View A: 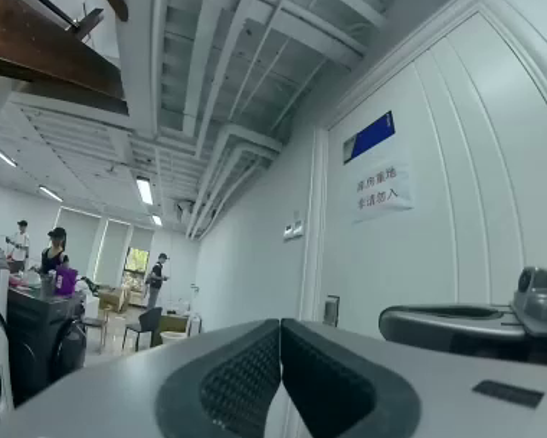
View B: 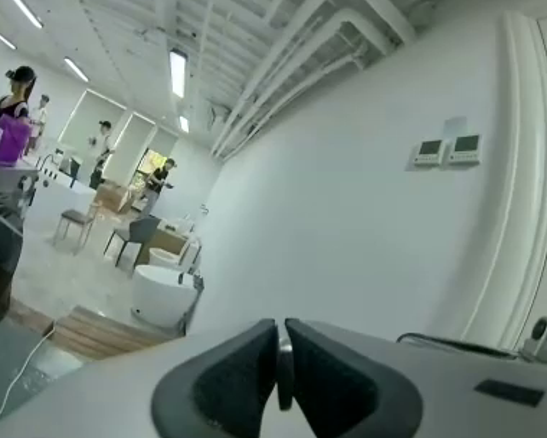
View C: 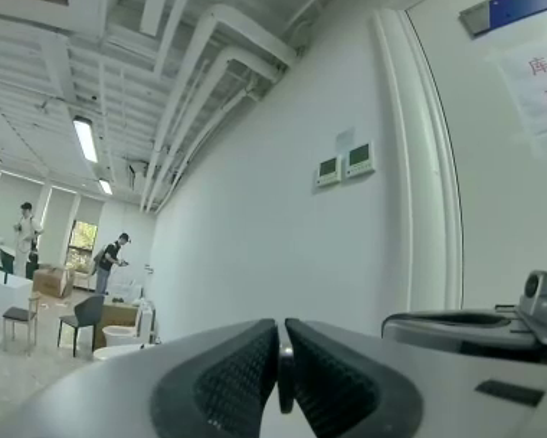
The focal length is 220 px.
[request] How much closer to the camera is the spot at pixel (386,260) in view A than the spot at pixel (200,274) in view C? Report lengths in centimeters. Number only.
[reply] 75.4
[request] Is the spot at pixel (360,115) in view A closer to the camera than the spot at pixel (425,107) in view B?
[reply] no
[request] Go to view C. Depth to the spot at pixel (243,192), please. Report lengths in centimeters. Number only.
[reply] 113.0
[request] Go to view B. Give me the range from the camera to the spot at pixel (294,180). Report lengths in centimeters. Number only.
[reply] 130.4
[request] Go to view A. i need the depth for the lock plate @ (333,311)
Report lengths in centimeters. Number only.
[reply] 79.7
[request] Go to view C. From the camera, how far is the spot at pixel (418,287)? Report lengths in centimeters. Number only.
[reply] 34.6
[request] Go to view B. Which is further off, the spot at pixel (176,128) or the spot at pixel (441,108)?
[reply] spot at pixel (176,128)
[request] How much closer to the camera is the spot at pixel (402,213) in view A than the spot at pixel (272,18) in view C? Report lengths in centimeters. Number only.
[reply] 38.7
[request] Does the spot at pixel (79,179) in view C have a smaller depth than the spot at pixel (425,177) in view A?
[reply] no
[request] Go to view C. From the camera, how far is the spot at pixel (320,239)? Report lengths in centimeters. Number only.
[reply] 60.6
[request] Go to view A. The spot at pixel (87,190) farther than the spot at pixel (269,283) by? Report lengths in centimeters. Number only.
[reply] 213.7
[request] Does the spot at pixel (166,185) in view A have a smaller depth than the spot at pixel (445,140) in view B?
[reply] no
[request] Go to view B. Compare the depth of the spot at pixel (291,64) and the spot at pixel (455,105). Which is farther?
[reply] spot at pixel (291,64)
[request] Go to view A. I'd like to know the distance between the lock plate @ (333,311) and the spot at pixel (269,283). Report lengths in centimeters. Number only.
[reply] 65.1
